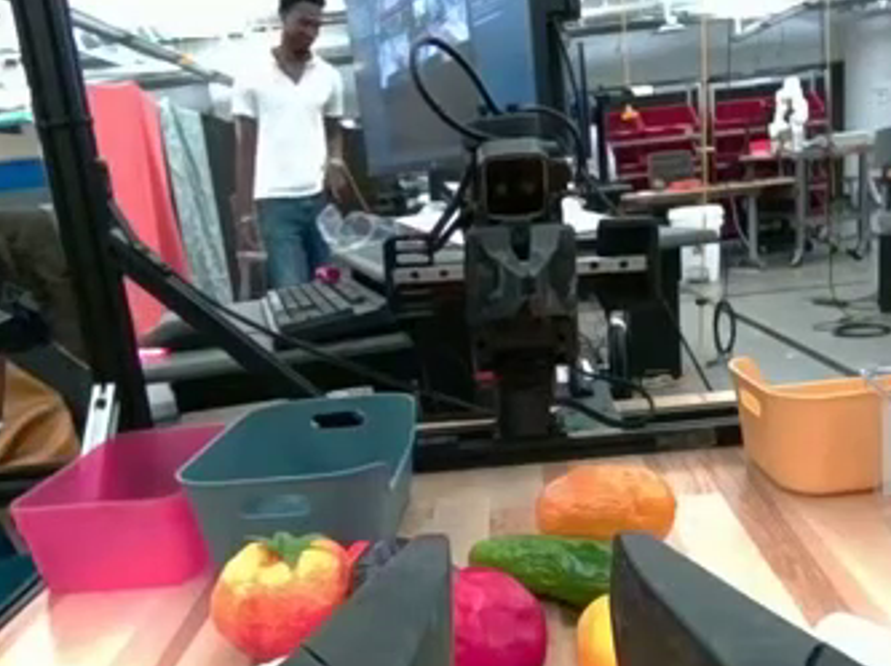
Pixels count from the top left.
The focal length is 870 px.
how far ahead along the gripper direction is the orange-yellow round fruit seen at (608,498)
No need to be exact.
40 centimetres.

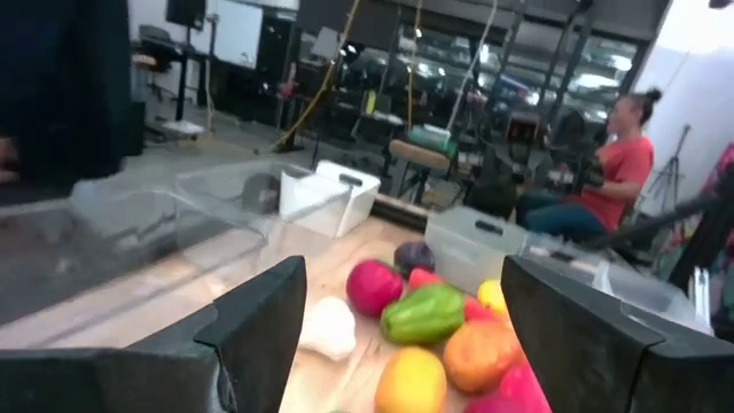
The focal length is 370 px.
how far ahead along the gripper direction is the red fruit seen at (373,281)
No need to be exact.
28 centimetres.

